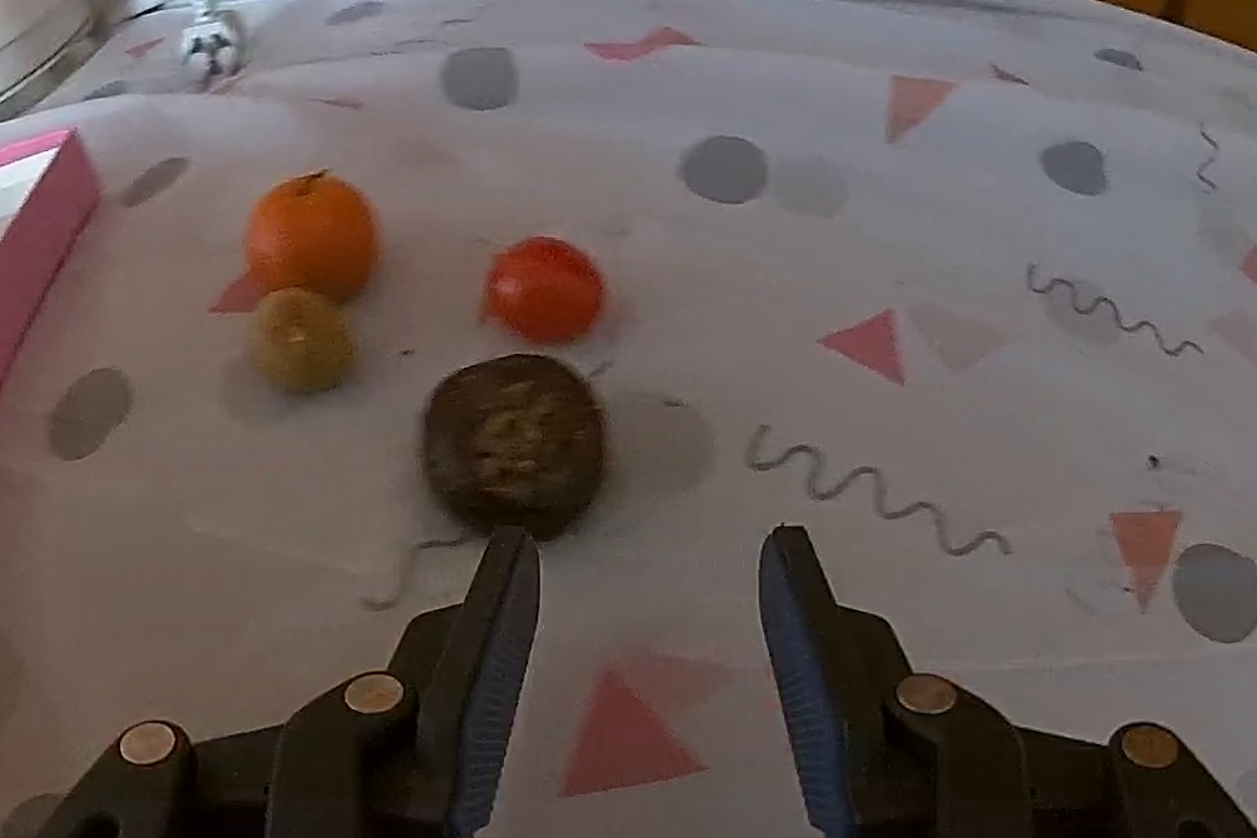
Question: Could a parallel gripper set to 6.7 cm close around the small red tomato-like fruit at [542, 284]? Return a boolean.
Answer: True

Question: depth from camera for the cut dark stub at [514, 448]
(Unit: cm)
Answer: 15.3

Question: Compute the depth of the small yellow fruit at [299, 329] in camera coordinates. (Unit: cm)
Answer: 17.5

